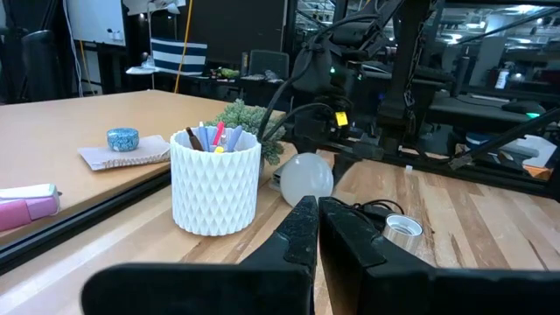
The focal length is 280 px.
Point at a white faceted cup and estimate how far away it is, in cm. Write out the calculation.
Location: (214, 178)
Edge pixels: (172, 182), (257, 184)
Size in pixels = sqrt((257 - 172)**2 + (184 - 182)**2) = 85 px
Physical size ~ 11.0 cm
Depth = focal length * physical size / size in pixels = 280 * 11.0 / 85 = 36.2 cm
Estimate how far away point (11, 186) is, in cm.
45.0
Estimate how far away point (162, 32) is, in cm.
349.5
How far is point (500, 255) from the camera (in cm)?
40.3
